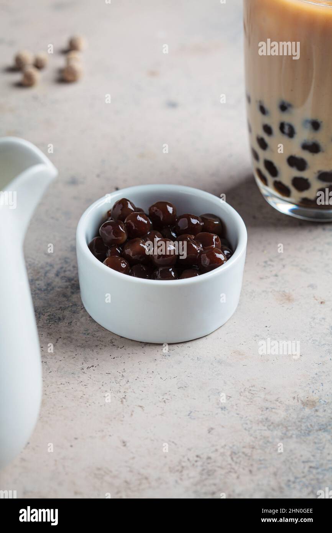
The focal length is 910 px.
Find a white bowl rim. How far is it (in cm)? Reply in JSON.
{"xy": [177, 190], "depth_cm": 42.1}
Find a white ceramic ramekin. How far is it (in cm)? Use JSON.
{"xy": [153, 295], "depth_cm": 36.7}
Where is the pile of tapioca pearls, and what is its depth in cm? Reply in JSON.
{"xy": [165, 240], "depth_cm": 38.3}
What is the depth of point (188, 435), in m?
0.35
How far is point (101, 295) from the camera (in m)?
0.38
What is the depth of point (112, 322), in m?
0.39
